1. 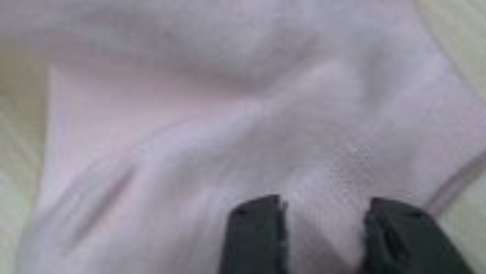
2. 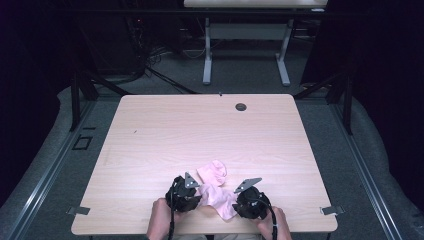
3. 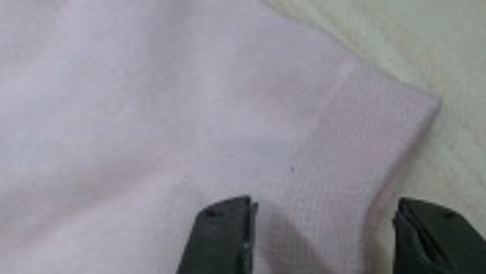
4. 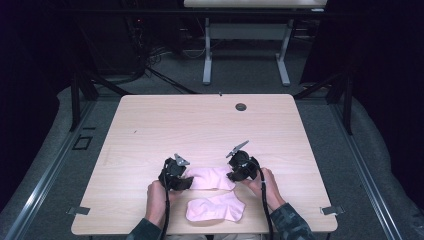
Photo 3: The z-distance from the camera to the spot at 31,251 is 122 mm.
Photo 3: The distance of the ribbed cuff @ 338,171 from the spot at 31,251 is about 66 mm.
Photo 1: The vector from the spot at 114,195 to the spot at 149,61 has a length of 23 mm.
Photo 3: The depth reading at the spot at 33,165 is 103 mm.
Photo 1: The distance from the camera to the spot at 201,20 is 113 mm.
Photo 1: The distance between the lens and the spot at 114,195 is 99 mm.
